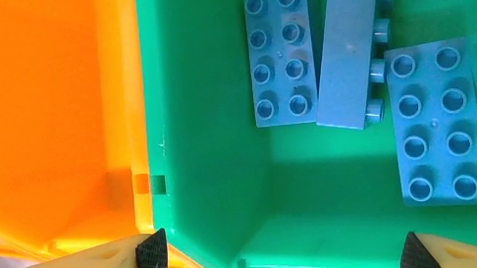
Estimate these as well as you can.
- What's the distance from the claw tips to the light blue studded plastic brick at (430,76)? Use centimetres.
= 9.3
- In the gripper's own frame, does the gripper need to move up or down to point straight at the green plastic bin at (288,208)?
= down
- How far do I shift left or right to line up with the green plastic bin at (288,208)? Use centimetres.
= right by 0.3
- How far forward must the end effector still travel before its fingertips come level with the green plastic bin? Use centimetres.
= 8.4
